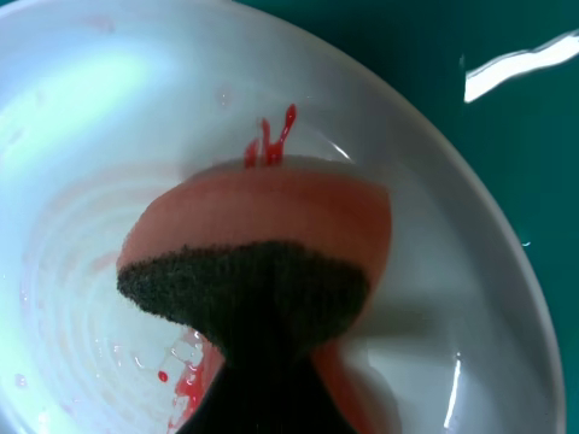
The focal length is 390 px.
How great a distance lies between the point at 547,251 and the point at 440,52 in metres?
0.050

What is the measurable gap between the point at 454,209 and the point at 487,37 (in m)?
0.036

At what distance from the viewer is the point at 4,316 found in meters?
0.127

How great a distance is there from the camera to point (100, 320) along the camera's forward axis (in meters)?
0.119

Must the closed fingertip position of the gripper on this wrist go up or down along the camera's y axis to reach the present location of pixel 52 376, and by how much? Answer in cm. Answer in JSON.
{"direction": "down", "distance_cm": 2.1}

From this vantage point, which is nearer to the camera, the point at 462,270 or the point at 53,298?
the point at 462,270

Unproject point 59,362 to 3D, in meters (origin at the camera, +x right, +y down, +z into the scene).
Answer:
(-0.078, 0.049, 0.127)

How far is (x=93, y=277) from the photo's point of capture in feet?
0.378

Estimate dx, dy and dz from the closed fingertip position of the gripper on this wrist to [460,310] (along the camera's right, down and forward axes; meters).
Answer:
(0.046, -0.012, 0.000)

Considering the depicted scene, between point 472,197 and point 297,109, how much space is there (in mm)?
43

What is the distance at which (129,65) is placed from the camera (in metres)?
0.093

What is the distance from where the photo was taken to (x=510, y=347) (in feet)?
0.306

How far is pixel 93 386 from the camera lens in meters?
0.127

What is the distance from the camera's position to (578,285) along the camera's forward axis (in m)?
0.091

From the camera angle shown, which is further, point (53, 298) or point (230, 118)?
point (53, 298)

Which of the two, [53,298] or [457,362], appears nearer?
[457,362]

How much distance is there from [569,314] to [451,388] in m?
0.032

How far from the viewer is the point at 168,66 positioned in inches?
3.59

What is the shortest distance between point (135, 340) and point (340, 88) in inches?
3.69

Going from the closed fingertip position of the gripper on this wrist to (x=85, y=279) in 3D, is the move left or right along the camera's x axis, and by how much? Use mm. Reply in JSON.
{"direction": "left", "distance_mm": 57}

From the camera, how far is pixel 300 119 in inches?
3.56

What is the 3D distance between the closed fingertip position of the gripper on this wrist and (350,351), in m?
0.023

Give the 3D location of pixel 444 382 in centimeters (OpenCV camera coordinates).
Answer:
(3.9, 4.2, 10.0)

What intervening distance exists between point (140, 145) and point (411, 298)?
79 mm

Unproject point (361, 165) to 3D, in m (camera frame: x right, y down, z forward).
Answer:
(0.016, -0.012, 0.091)
